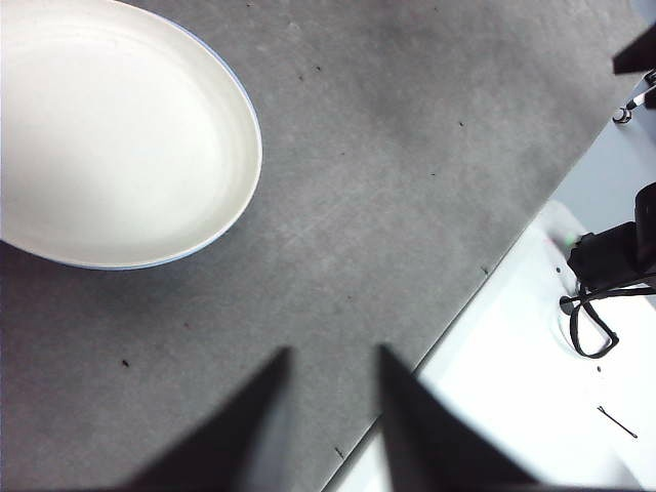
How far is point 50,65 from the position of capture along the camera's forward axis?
0.321 meters

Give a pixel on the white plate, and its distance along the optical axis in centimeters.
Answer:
(114, 134), 32.9 centimeters

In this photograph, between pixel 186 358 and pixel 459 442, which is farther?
pixel 186 358

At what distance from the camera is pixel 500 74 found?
55.1 cm

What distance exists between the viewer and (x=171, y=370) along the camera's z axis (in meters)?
0.303

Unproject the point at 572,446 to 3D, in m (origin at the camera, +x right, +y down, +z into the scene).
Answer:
(0.215, 0.181, 0.424)

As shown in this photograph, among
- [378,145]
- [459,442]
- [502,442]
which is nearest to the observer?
[459,442]

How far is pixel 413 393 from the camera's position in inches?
3.69

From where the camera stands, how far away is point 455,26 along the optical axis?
1.777 feet

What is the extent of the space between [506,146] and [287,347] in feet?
1.118

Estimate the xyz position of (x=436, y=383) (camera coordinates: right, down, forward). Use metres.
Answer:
(0.083, 0.113, 0.385)

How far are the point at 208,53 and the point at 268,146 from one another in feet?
0.265

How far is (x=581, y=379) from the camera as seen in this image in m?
0.454

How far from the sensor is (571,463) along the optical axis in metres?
0.418

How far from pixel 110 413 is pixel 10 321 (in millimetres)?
79

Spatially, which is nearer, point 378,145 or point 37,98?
point 37,98

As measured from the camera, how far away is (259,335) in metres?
0.335

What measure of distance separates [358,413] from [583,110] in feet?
1.634
